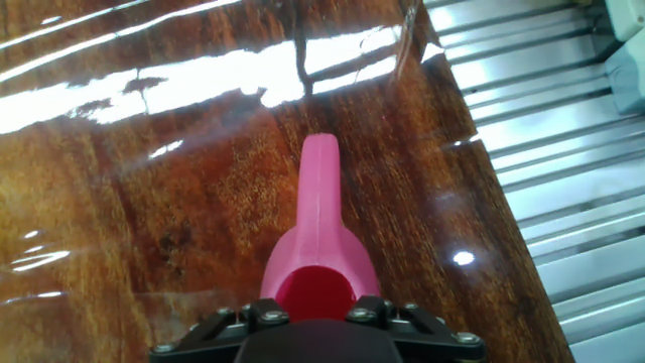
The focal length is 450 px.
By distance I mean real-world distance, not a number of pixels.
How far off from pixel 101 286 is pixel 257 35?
1.048ft

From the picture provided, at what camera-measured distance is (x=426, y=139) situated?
19.88 inches

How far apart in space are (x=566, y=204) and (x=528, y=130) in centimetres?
9.0

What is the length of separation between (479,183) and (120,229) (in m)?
0.38

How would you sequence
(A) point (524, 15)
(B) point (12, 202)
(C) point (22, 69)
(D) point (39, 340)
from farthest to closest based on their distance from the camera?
1. (A) point (524, 15)
2. (C) point (22, 69)
3. (B) point (12, 202)
4. (D) point (39, 340)

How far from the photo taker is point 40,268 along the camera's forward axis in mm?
455

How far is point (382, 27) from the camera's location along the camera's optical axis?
21.42 inches

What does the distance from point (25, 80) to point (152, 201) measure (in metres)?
0.21

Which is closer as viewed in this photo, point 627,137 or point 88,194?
point 88,194

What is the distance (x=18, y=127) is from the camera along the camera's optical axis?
19.50 inches

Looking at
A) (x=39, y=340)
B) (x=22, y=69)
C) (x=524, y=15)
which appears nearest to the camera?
(x=39, y=340)

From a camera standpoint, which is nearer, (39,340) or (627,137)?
(39,340)

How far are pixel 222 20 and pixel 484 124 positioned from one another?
32.7 centimetres

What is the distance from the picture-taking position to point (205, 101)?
0.51 m

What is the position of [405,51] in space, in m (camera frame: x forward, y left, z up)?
(0.536, -0.094, 0.147)

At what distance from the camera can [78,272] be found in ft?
1.49

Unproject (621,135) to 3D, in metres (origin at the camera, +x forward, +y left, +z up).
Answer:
(0.515, -0.333, 0.047)

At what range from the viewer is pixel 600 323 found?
0.46m

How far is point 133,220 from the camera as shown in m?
0.47

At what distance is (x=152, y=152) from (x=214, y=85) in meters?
0.10

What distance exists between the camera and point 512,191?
0.49m

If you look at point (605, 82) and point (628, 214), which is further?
point (605, 82)

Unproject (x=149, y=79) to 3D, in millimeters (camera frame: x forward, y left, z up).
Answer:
(516, 198, 111)
